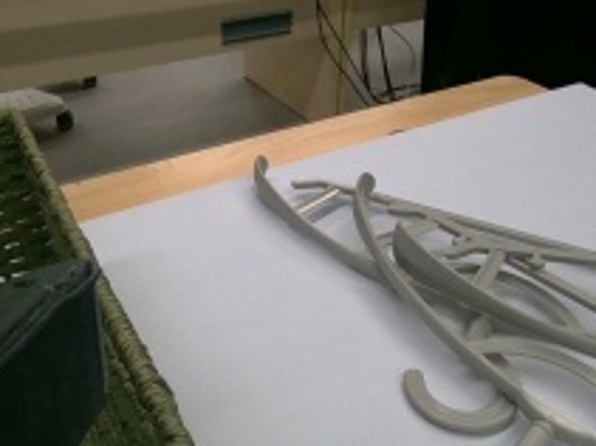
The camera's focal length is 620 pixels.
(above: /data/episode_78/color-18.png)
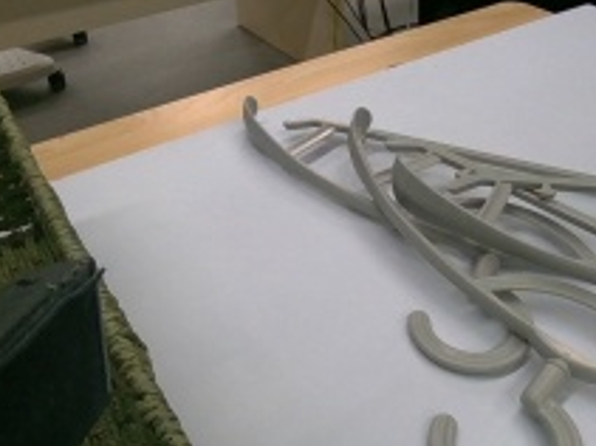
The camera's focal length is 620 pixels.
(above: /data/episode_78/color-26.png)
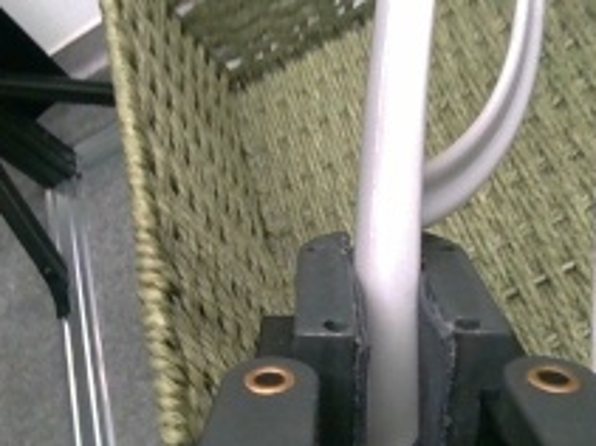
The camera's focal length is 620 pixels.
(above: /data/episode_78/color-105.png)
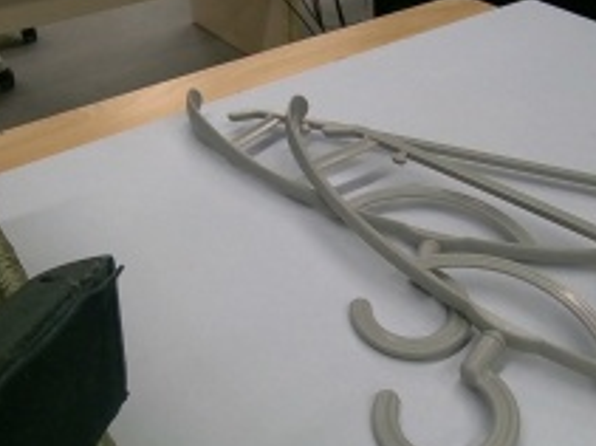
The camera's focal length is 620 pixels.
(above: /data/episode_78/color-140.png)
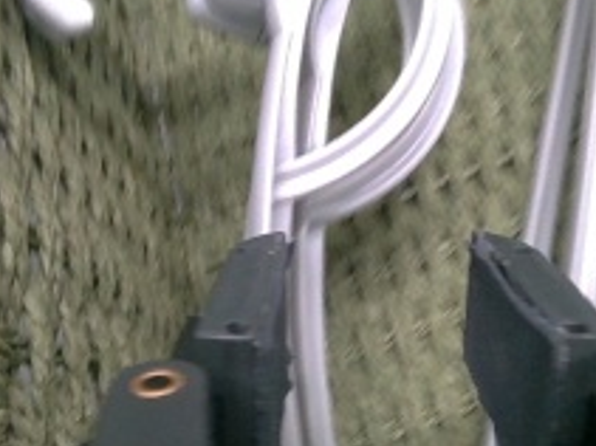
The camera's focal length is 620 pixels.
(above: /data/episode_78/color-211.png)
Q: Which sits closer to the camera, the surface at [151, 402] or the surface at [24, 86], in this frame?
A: The surface at [151, 402]
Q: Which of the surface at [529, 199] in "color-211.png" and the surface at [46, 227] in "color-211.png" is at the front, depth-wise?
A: The surface at [46, 227] in "color-211.png"
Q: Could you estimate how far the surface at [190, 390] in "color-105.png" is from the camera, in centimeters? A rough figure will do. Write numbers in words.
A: Fifteen centimetres
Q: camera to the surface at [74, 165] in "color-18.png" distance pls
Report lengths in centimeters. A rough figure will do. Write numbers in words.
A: One hundred seventy-three centimetres
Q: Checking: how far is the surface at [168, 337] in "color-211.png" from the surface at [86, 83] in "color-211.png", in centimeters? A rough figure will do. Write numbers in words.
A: Eight centimetres
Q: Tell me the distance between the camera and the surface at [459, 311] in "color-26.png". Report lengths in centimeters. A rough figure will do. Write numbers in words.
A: Thirty-three centimetres
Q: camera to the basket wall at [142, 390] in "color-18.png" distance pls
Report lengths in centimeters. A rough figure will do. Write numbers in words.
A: Eighteen centimetres
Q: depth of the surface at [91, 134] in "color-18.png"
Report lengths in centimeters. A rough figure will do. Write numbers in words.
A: One hundred eighty-nine centimetres
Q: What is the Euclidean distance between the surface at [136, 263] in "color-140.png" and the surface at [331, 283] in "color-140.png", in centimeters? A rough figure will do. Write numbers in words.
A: Eleven centimetres
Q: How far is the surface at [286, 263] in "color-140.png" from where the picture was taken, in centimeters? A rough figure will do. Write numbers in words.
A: Thirty-six centimetres
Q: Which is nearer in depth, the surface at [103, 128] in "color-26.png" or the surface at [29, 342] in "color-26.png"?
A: The surface at [29, 342] in "color-26.png"
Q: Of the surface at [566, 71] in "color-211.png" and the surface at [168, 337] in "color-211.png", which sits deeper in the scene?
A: The surface at [566, 71] in "color-211.png"
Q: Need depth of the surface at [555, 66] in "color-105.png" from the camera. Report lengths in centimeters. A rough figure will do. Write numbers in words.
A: Twenty-eight centimetres
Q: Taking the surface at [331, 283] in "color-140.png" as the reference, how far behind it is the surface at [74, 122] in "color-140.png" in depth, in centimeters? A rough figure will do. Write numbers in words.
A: Seventeen centimetres
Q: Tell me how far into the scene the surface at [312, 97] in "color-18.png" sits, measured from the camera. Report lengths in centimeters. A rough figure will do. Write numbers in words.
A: One hundred ninety-six centimetres
